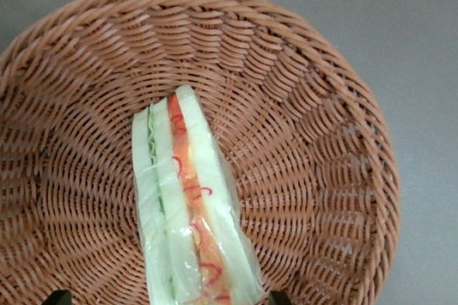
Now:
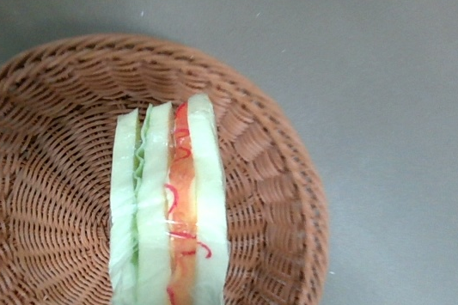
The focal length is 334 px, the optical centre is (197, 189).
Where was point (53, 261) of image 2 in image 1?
[98, 259]
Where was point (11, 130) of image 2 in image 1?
[27, 125]
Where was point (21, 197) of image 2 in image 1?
[50, 198]
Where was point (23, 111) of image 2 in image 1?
[35, 101]
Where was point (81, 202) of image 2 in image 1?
[114, 187]
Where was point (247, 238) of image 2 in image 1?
[299, 185]
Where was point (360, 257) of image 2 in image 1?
[424, 181]
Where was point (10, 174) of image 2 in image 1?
[35, 177]
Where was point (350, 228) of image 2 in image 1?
[405, 152]
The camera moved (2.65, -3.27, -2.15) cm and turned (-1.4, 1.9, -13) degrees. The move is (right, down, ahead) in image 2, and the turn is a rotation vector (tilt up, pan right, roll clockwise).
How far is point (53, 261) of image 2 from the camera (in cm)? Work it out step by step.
Same point in image 1: (98, 259)
Lens distortion: small
With the camera's turn undone = (98, 259) rotated by (1.4, -1.9, 13) degrees = (74, 226)
Shift in y = 226 - 261 = -35 px
Pixels from centre = 226 - 189 = 37 px
Depth = (focal length * move down - pixels from centre * move ahead) / shift = (334 * (-3.27) - 37 * (-2.15)) / (-35) = (-1092.18 - (-79.55)) / (-35) = -1012.63 / (-35) = 28.9 cm
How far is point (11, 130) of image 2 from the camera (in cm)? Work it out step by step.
Same point in image 1: (27, 125)
Lens distortion: small
With the camera's turn undone = (27, 125) rotated by (1.4, -1.9, 13) degrees = (32, 77)
Shift in y = 77 - 130 = -53 px
Pixels from centre = 77 - 189 = -112 px
Depth = (focal length * move down - pixels from centre * move ahead) / shift = (334 * (-3.27) - (-112) * (-2.15)) / (-53) = (-1092.18 - 240.8) / (-53) = -1332.98 / (-53) = 25.2 cm
